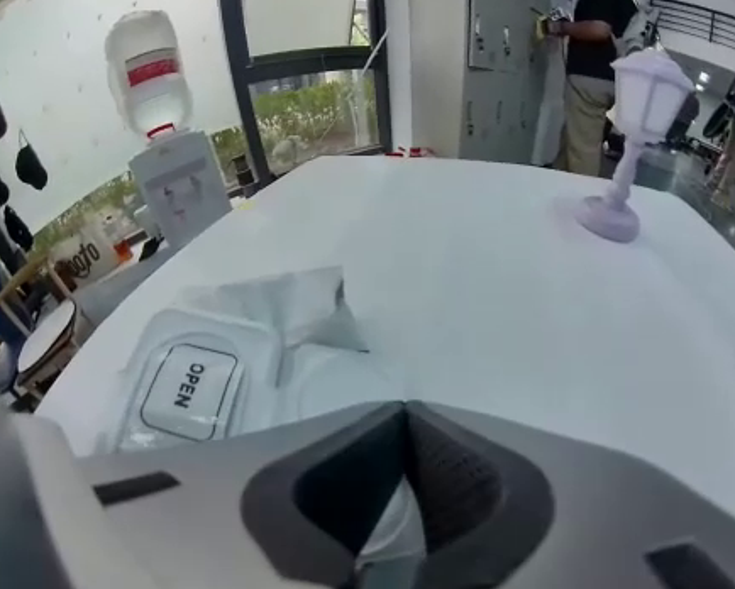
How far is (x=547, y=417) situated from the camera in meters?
0.102

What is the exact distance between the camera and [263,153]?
4.398 feet

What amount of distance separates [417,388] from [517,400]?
52 mm

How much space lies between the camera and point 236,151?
1.300 meters

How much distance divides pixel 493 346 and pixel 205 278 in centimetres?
24.6

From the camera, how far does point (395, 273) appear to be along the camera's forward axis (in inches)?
7.60

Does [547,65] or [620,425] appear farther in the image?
[547,65]

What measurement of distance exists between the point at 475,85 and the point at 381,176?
4.026ft

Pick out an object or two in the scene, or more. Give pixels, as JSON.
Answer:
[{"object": "lid", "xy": [187, 391]}]

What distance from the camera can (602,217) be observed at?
188 millimetres

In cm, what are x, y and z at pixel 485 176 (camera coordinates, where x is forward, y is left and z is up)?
(31.5, -16.6, 16.9)

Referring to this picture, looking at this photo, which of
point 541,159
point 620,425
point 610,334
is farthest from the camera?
point 541,159

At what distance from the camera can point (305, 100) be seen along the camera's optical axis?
136.9 centimetres

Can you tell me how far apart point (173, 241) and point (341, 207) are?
0.994 metres

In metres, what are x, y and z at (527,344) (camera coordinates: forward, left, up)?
(0.133, -0.094, -0.031)

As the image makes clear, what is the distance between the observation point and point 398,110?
147.8 centimetres

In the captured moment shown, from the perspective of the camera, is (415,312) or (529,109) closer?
(415,312)

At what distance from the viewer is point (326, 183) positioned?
35.6cm
